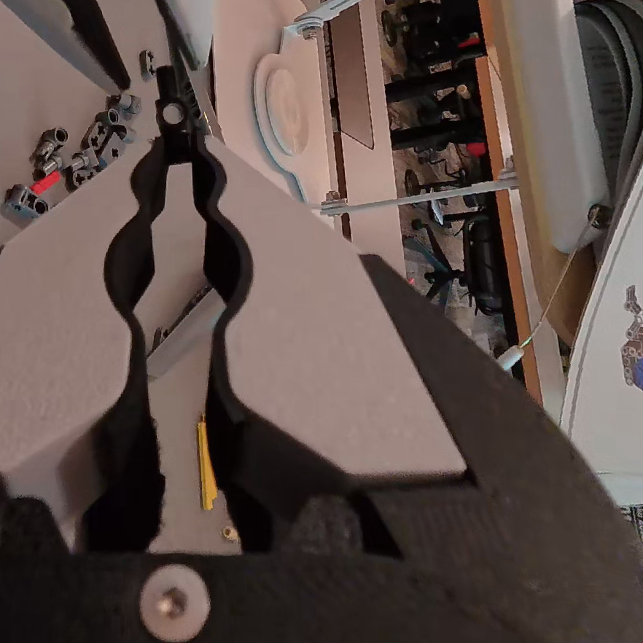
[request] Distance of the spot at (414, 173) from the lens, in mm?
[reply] 3937 millimeters
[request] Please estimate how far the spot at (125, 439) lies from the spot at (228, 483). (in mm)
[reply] 260 millimeters
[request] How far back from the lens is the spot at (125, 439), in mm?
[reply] 72 millimeters
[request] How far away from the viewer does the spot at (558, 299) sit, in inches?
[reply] 12.6 inches
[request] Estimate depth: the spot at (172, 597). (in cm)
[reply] 5.6 centimeters
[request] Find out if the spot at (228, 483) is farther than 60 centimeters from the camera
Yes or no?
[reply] No
